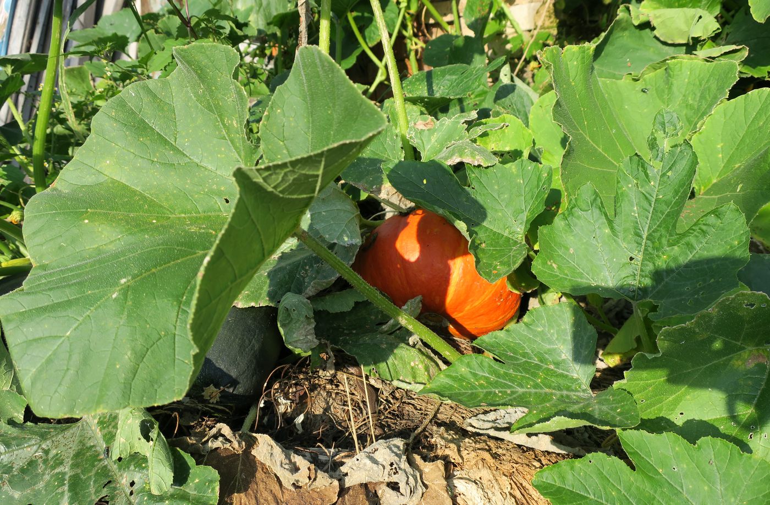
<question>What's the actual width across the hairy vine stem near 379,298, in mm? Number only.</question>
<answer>12</answer>
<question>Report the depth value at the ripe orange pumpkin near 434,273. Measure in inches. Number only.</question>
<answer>35.9</answer>
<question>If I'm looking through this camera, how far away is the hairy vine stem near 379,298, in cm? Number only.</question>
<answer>75.7</answer>
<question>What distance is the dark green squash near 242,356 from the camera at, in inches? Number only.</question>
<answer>34.9</answer>
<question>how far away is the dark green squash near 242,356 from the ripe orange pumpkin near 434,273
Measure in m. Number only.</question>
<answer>0.232</answer>
